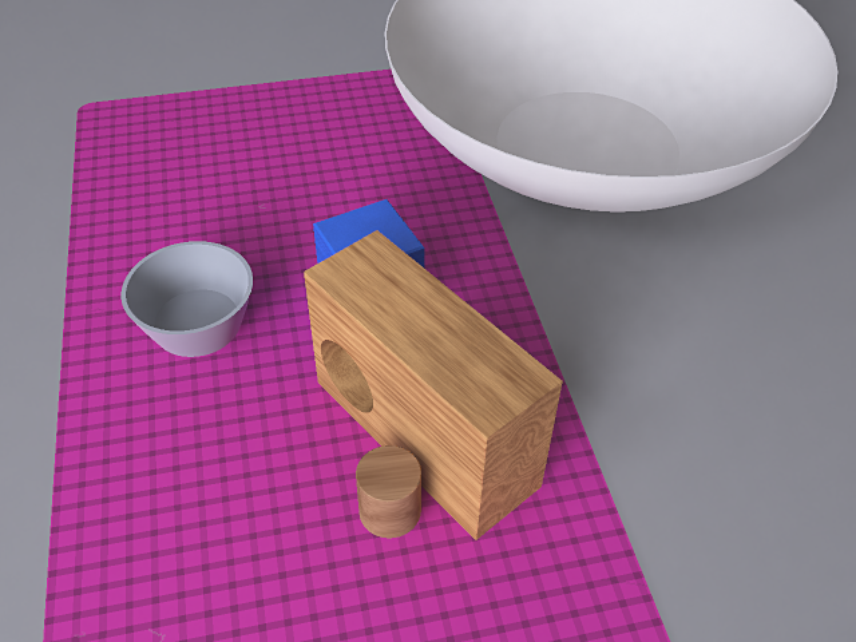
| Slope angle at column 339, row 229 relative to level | 0 deg |
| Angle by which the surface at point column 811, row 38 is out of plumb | 13 deg |
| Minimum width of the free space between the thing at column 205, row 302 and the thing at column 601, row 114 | 12.2 centimetres |
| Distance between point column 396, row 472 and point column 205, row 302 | 16.8 centimetres |
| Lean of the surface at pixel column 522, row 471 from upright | 0 deg |
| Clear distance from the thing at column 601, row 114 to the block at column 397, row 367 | 7.9 centimetres |
